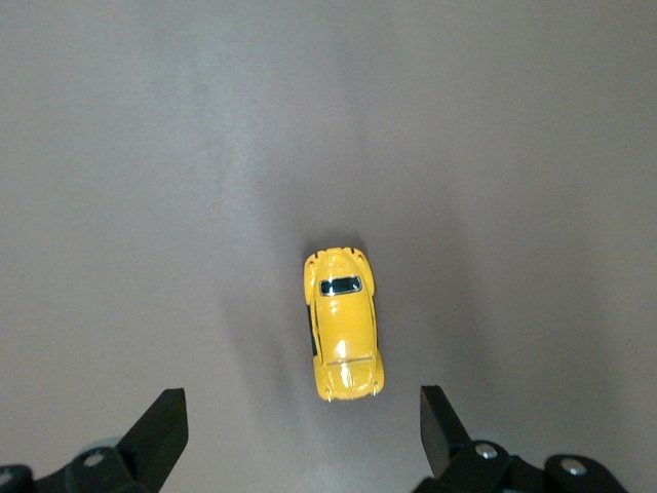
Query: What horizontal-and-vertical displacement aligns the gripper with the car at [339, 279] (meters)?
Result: right by 0.017 and up by 0.027
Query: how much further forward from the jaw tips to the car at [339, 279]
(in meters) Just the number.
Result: 0.101
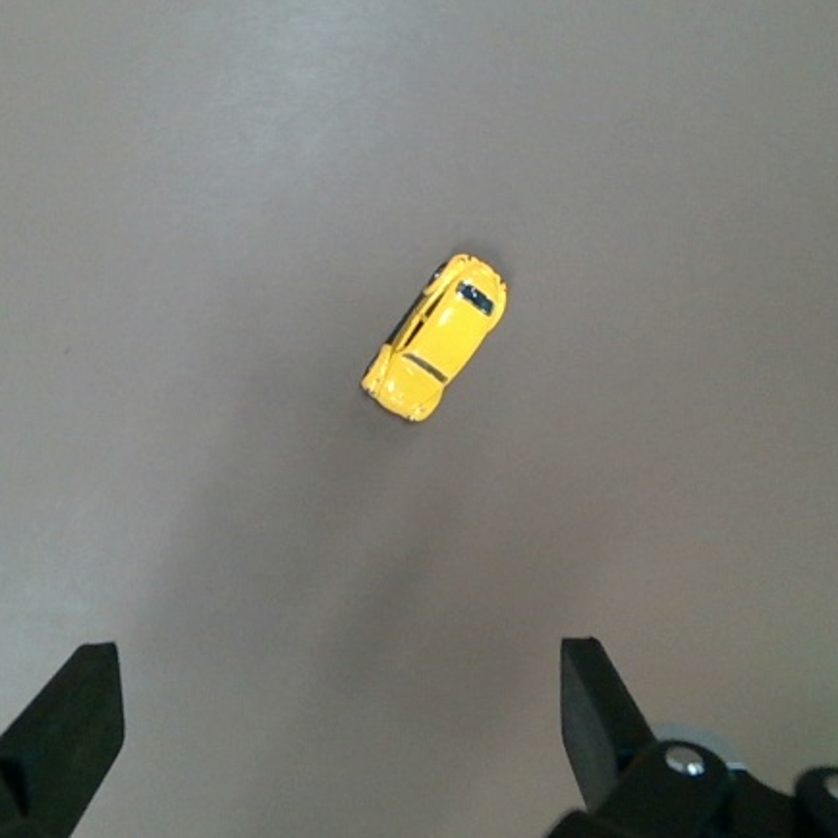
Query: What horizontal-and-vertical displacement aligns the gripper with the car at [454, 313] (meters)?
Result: right by 0.050 and up by 0.066
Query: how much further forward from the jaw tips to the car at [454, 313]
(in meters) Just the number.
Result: 0.288
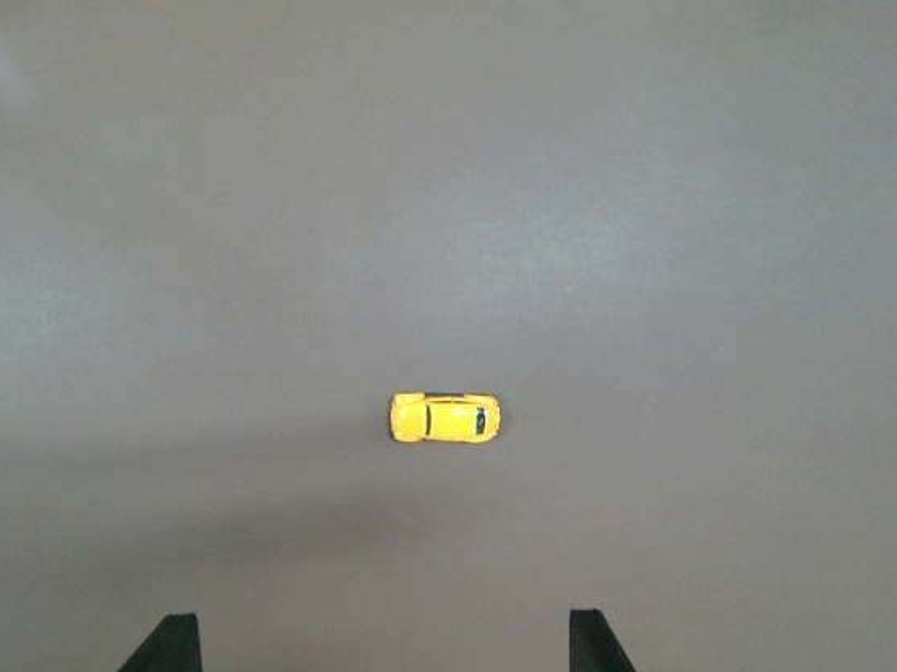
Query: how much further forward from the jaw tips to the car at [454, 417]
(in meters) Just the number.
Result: 0.437
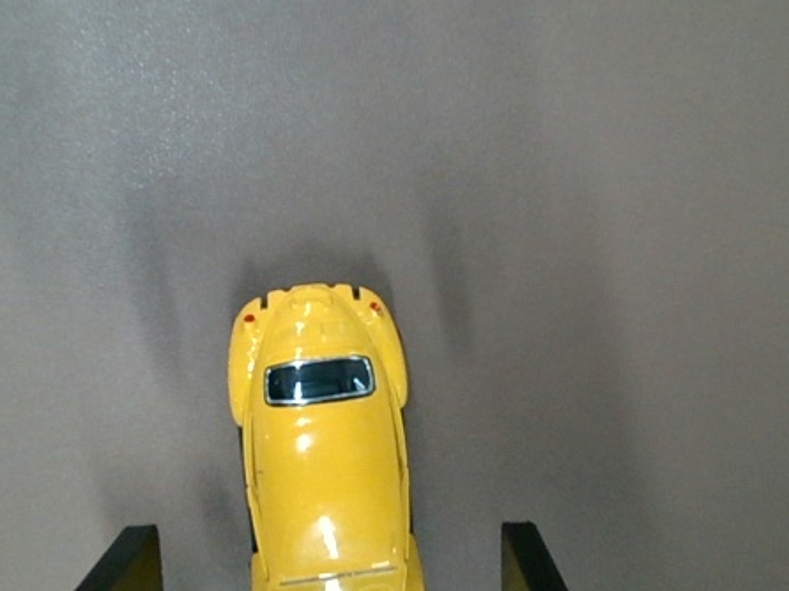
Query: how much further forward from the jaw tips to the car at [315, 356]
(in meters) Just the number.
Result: 0.017
